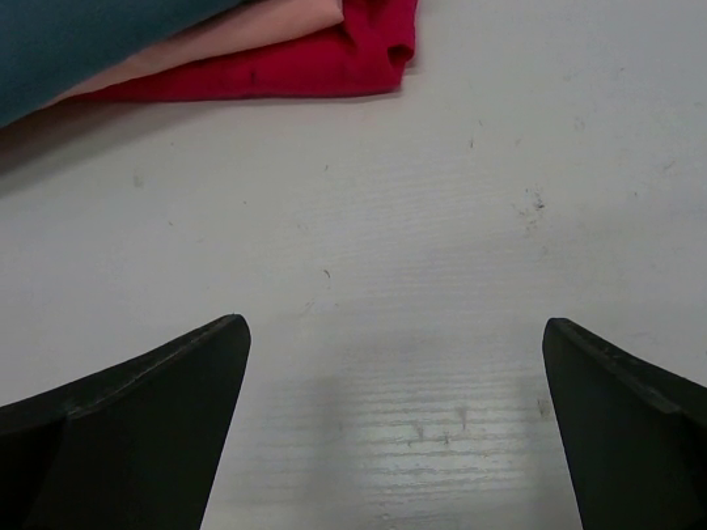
[INFO] L/R offset from the fingertips to the teal shirt seen at x=131, y=0: left: 4.4 inches
[INFO] left or right from the jaws to the pinkish-red shirt seen at x=301, y=59: left
[INFO] camera-to-teal shirt seen at x=131, y=0 distance: 8.3 inches
